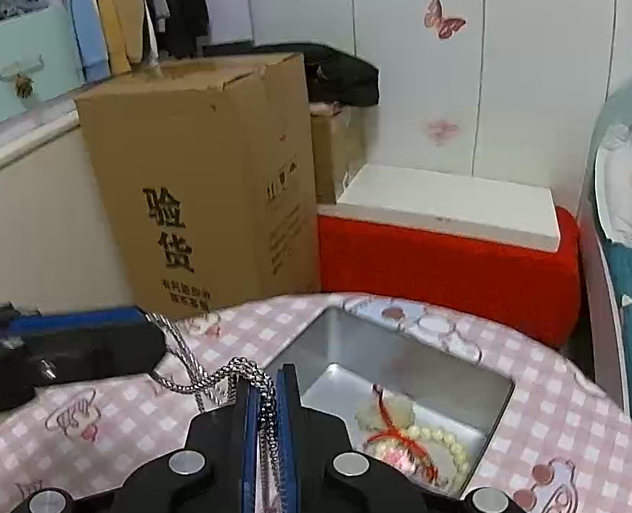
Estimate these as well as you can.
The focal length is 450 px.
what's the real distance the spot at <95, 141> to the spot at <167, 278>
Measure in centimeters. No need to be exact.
38 centimeters or so.

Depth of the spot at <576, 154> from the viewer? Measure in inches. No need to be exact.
I'd estimate 47 inches.

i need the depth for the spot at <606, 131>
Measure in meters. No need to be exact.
About 1.08 meters.

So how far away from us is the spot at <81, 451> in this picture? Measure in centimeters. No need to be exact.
It's roughly 28 centimeters from the lens.

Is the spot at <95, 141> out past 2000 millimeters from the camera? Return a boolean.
false

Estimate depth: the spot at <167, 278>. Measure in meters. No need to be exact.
1.08 meters, roughly.

